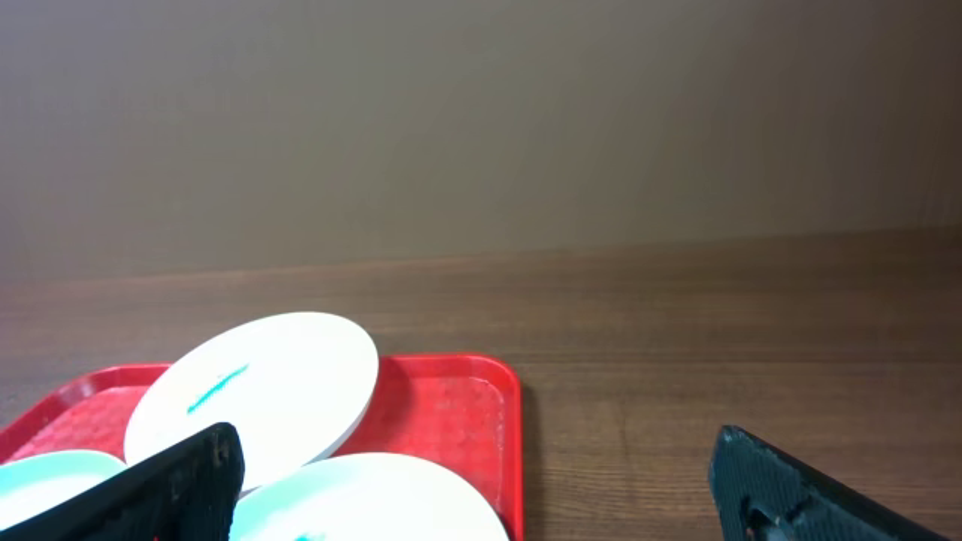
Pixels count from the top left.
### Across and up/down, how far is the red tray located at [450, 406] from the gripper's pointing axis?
left 0.022 meters, down 0.182 meters

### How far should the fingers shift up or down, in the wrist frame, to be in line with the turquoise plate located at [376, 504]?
down 0.181 meters

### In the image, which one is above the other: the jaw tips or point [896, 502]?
the jaw tips

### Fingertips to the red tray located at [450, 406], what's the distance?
0.291 meters

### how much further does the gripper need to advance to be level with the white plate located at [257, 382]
0.260 meters

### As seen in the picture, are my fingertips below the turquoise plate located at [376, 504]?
no

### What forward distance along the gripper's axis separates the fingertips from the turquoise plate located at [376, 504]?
0.136 meters

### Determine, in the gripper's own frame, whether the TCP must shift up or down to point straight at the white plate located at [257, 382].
down

